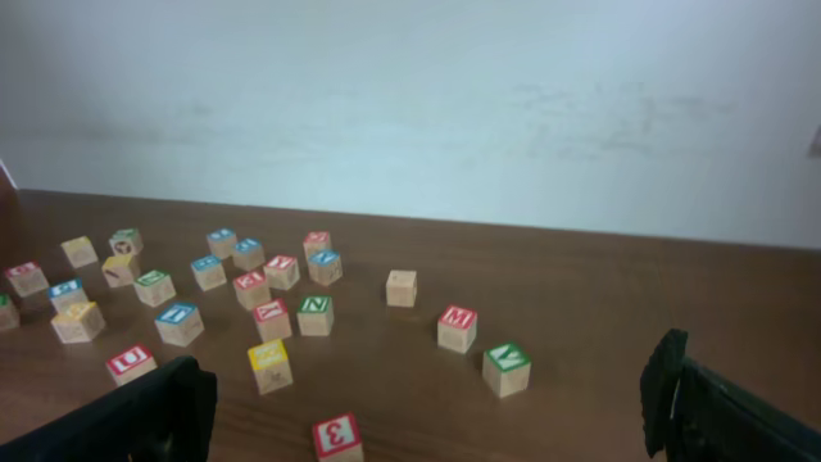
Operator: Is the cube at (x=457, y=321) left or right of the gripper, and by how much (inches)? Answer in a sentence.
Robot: Seen from the wrist camera, the cube at (x=457, y=321) is offset from the fingertips by 1.9in to the right.
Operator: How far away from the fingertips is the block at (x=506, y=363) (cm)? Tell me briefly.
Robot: Measured from the fingertips, the block at (x=506, y=363) is 28.5cm away.
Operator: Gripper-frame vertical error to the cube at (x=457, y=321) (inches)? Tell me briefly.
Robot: Go 7.1in down.
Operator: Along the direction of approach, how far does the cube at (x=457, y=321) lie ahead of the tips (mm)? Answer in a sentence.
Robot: Measured along the approach axis, the fingertips are short of the cube at (x=457, y=321) by 262mm.
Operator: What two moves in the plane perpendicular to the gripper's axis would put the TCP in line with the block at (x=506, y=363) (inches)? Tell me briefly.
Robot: The gripper should go 3.3in to the right and 7.1in down.
